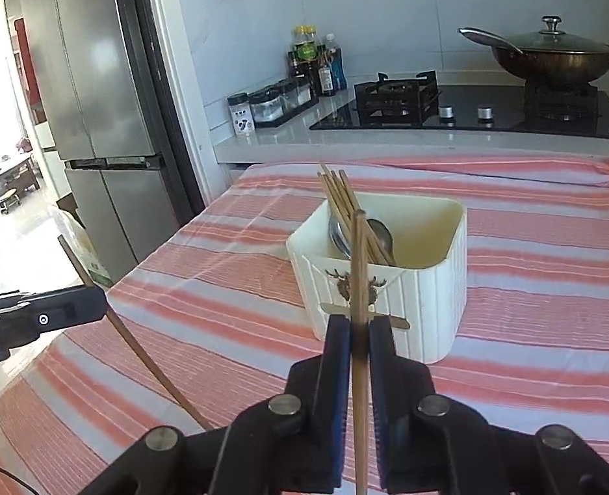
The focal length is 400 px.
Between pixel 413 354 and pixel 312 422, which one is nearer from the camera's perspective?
pixel 312 422

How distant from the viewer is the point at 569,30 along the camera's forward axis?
0.852m

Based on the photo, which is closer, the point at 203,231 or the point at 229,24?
the point at 203,231

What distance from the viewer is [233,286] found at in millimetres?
568

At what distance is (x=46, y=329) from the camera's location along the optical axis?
6.85 inches

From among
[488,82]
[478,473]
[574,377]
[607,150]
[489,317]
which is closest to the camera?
[478,473]

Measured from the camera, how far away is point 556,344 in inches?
13.53

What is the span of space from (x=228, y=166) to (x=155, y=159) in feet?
0.785

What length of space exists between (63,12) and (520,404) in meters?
1.553

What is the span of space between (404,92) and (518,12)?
18.91 inches

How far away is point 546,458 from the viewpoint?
0.055 metres

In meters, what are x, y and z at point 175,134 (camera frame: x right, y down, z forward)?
(-0.341, -0.285, 0.975)

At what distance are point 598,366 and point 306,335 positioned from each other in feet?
1.063

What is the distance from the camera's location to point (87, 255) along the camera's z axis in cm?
201.2

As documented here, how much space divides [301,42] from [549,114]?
0.840 meters

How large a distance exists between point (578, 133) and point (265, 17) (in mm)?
956

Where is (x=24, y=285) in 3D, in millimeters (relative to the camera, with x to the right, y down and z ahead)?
(-2444, 366, 2830)

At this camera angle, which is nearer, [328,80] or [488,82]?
[488,82]

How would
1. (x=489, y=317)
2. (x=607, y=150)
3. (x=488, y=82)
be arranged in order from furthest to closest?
(x=488, y=82)
(x=607, y=150)
(x=489, y=317)

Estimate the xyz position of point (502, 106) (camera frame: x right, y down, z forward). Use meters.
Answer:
(0.471, -0.339, 0.834)

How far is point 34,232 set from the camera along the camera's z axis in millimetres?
3766

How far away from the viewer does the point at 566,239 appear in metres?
0.473

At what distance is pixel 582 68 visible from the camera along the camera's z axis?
2.072ft
